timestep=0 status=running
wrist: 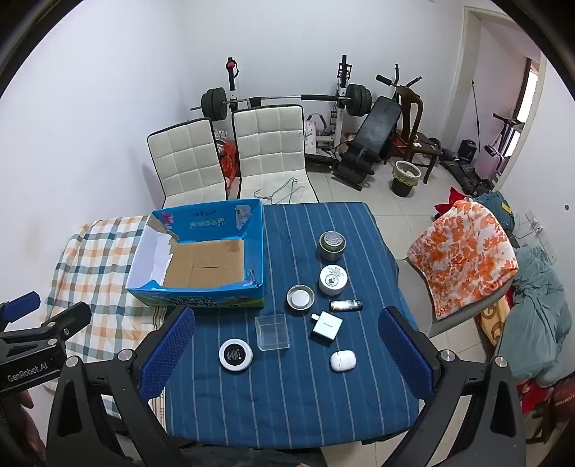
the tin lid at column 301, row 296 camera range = 51.8 cm
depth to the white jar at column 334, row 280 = 52.4 cm
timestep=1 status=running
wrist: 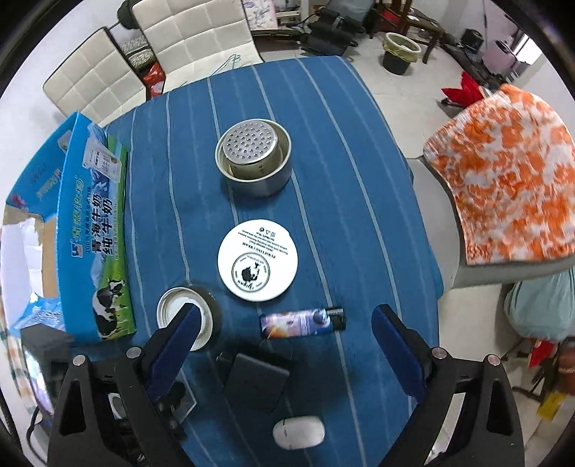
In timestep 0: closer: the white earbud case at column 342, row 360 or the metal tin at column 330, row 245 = the white earbud case
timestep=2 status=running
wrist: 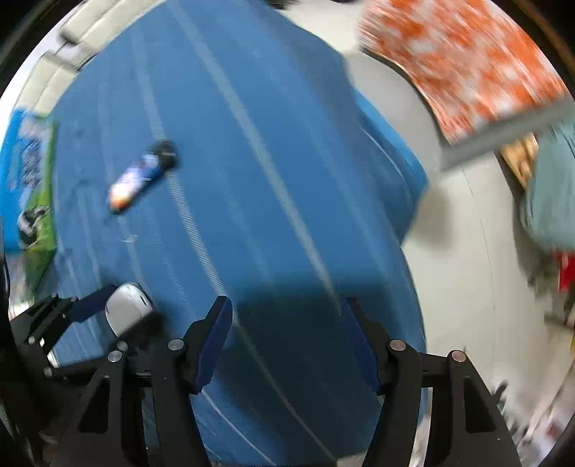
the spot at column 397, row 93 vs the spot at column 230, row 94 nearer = the spot at column 230, row 94
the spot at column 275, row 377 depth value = 15.2 cm
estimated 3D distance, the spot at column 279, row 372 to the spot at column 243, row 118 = 19.3 cm
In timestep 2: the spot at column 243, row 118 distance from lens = 14.2 cm
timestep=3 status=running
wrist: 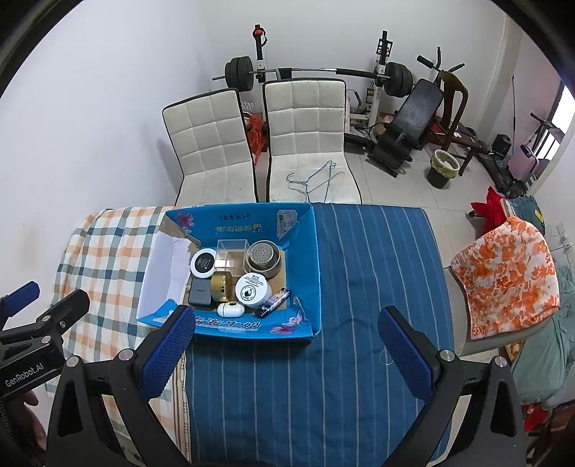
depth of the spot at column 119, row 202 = 80.8 cm
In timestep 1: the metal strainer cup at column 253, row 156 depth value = 17.5 cm
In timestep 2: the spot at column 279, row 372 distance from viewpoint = 15.1 cm
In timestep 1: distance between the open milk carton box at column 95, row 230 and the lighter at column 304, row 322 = 23.9 cm
